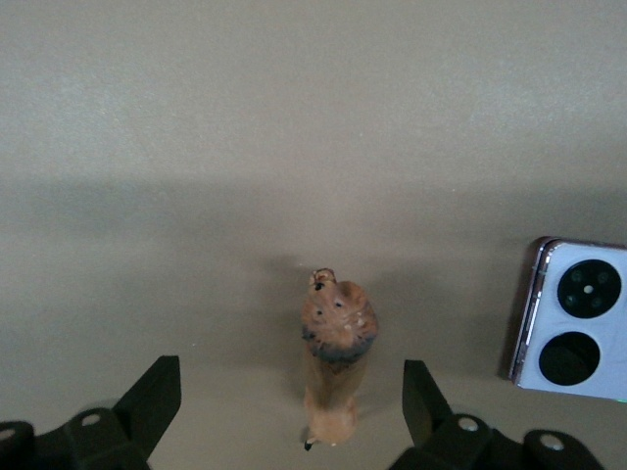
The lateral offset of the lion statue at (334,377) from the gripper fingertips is 18 millimeters to the right.
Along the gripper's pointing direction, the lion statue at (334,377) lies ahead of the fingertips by 6 millimeters.
